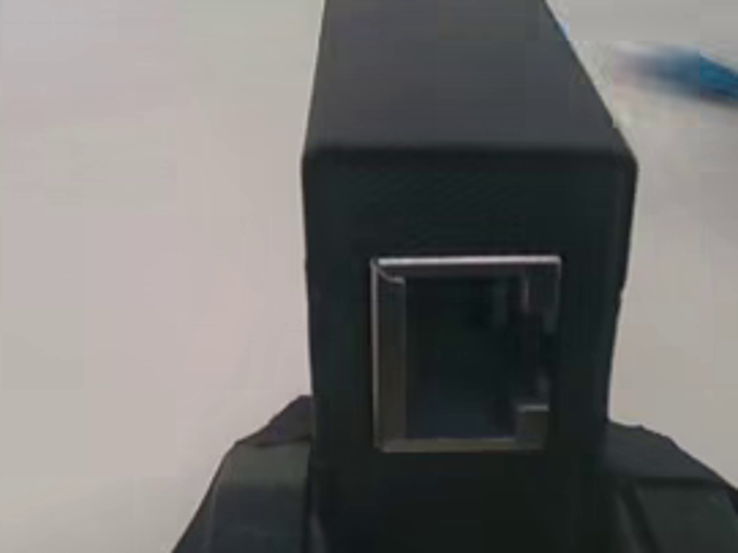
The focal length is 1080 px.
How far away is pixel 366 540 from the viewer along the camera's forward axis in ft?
0.25

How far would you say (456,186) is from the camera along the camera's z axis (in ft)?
0.23

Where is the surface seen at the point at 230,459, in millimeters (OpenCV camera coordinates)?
(-11, 14, 82)

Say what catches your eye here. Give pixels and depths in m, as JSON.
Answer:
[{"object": "small matte black box", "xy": [458, 213], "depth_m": 0.070}]

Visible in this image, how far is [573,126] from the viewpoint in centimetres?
7.3

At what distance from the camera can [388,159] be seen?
2.70 inches

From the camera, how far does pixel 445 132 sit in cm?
7.1

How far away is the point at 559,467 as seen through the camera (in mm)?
74

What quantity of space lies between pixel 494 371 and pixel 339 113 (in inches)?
0.81

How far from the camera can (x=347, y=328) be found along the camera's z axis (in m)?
0.07

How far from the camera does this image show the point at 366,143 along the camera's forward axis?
0.226ft

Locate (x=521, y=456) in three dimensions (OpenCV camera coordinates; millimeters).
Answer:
(11, 13, 74)
